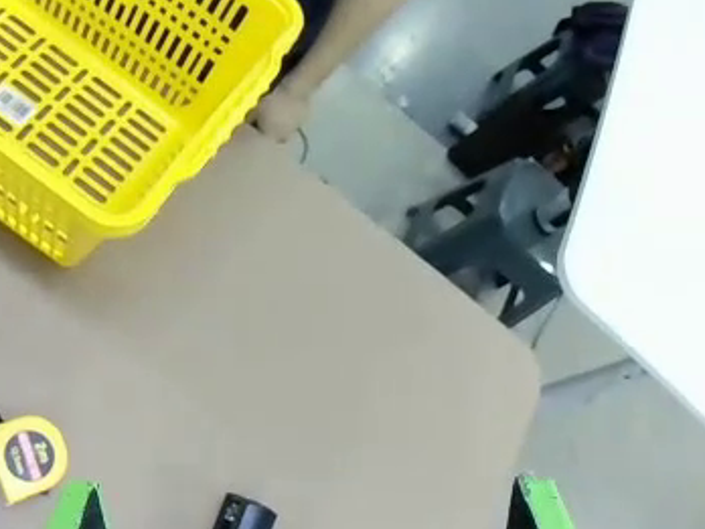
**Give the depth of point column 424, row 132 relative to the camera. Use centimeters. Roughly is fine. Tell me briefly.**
Roughly 215 centimetres.

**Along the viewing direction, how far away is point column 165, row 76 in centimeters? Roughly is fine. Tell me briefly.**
Estimated at 64 centimetres.

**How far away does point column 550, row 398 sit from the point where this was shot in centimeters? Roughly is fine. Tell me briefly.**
Estimated at 127 centimetres.

